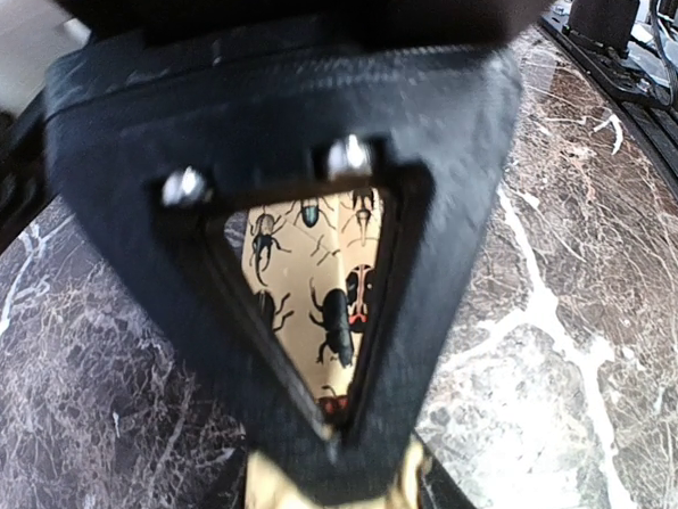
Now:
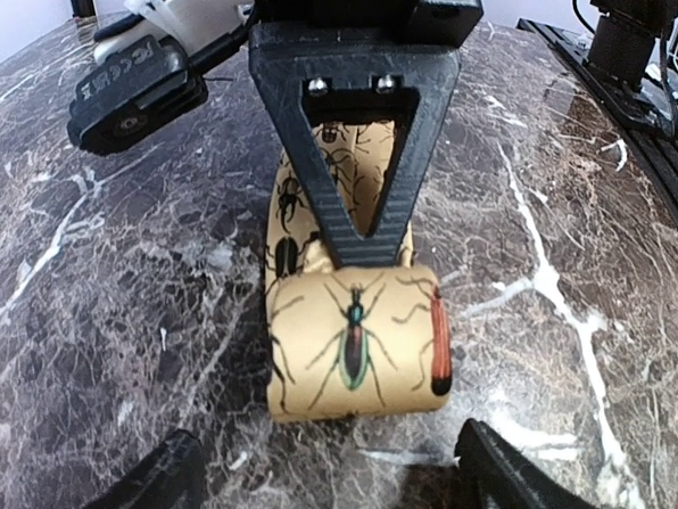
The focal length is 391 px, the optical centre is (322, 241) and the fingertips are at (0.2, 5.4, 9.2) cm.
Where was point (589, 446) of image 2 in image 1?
[594, 503]
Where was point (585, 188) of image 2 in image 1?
[580, 182]
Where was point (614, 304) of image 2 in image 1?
[622, 325]
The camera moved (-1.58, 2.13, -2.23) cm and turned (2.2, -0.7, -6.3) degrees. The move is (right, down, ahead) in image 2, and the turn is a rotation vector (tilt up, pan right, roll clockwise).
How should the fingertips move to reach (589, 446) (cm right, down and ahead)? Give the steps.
Same point in image 1: (594, 503)
Lens distortion: too large to triangulate
Depth ~ 9.5 cm
Right of the camera ~ 8.8 cm
Down from the camera ~ 6.7 cm
Offset = (right, down, depth) - fingertips = (8.8, 6.7, 9.5) - (0.2, 5.4, 9.2) = (8.6, 1.3, 0.3) cm
Between the fingers? no
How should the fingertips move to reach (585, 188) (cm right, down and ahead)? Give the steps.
Same point in image 1: (580, 182)
Lens distortion: too large to triangulate
Depth ~ 18.6 cm
Right of the camera ~ 14.9 cm
Down from the camera ~ -3.0 cm
Offset = (right, down, depth) - fingertips = (14.9, -3.0, 18.6) - (0.2, 5.4, 9.2) = (14.7, -8.4, 9.4) cm
Between the fingers? no
